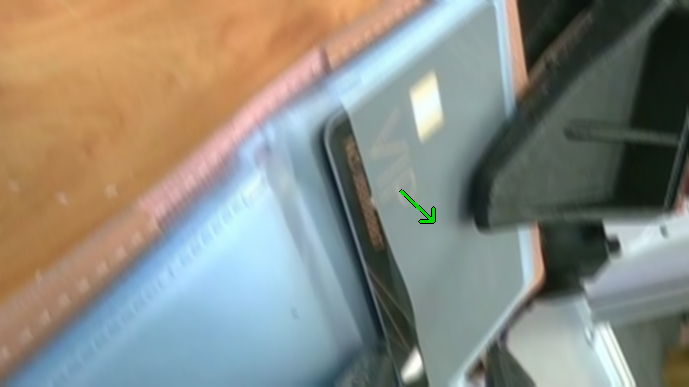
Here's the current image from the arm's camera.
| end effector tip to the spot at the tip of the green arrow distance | 0.029 metres |
